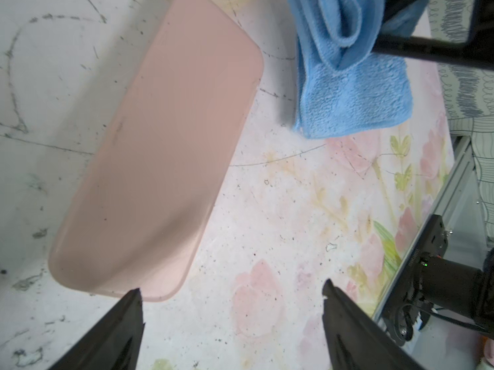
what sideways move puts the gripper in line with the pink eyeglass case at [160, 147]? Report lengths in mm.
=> left by 40
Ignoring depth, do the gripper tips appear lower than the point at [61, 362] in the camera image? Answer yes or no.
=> no
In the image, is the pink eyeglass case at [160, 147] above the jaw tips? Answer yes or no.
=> yes
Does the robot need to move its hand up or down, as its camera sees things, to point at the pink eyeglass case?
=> up
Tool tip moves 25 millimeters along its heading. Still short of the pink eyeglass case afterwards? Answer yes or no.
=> yes
